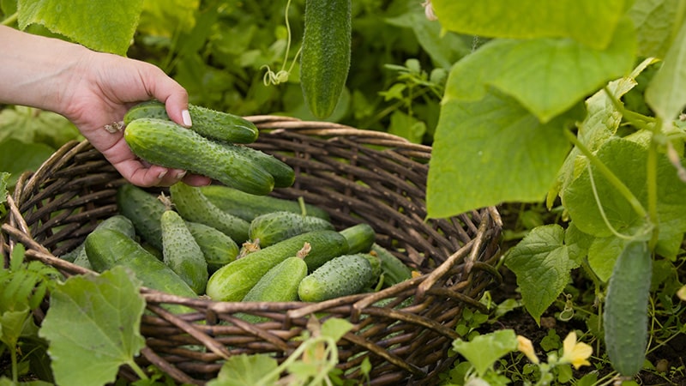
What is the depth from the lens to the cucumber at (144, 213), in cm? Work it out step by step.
Opposite edges: (119, 190), (162, 239)
Actual size across the line of sight ≈ 5.8 cm
Apparent size = √((162 - 119)² + (239 - 190)²) = 65 px
Focal length ≈ 1220 px
Depth = focal length · actual size / apparent size = 1220 · 5.8 / 65 = 108.9 cm
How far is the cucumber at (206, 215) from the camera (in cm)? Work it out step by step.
Opposite edges: (170, 187), (245, 241)
Actual size across the line of sight ≈ 8.3 cm
Apparent size = √((245 - 170)² + (241 - 187)²) = 92 px
Depth = focal length · actual size / apparent size = 1220 · 8.3 / 92 = 110.1 cm
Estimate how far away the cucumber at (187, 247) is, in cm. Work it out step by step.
Opposite edges: (160, 218), (204, 292)
Actual size across the line of sight ≈ 7.0 cm
Apparent size = √((204 - 160)² + (292 - 218)²) = 86 px
Depth = focal length · actual size / apparent size = 1220 · 7.0 / 86 = 99.3 cm
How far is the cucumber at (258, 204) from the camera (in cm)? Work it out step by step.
Opposite edges: (202, 192), (329, 217)
Actual size across the line of sight ≈ 12.1 cm
Apparent size = √((329 - 202)² + (217 - 192)²) = 129 px
Depth = focal length · actual size / apparent size = 1220 · 12.1 / 129 = 114.4 cm
